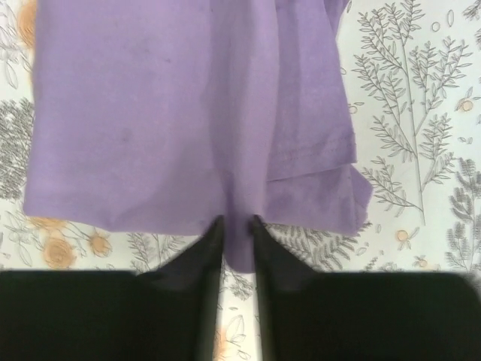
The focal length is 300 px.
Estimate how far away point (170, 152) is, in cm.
19.8
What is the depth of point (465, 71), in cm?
21.4
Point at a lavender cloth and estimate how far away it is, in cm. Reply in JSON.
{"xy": [186, 112], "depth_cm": 19.8}
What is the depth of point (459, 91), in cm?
21.5
